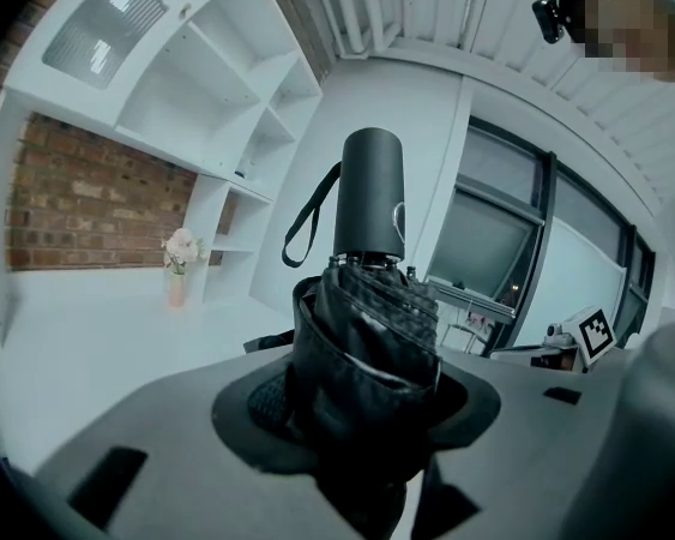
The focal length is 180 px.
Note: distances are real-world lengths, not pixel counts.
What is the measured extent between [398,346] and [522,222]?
71.10 inches

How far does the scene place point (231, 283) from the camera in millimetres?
905

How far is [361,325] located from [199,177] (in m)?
0.89

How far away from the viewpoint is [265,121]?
63.4cm

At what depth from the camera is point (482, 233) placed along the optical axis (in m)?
1.18

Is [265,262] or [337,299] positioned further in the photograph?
[265,262]

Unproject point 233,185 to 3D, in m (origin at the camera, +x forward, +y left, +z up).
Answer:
(0.581, 0.385, 0.300)

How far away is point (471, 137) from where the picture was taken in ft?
3.63

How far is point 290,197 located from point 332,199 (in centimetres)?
30.1

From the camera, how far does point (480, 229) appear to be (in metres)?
1.18

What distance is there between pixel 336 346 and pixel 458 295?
1407 millimetres

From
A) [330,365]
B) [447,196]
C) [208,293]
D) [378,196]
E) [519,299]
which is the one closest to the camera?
[330,365]

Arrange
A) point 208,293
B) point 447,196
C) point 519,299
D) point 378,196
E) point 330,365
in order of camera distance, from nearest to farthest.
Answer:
point 330,365
point 378,196
point 208,293
point 447,196
point 519,299

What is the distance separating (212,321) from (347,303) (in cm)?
74.4

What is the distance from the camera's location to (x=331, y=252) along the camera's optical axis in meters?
1.10

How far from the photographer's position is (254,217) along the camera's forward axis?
0.85 m

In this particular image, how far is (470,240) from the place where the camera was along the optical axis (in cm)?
122.4

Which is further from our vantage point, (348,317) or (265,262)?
(265,262)

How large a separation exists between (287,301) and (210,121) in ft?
3.52

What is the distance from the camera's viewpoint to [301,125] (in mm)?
751

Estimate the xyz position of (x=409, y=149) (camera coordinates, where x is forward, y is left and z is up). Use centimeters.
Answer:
(93.0, -43.4, 74.4)

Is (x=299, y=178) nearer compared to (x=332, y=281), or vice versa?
(x=332, y=281)

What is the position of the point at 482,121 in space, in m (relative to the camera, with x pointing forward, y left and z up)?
(1.007, -1.255, 1.297)
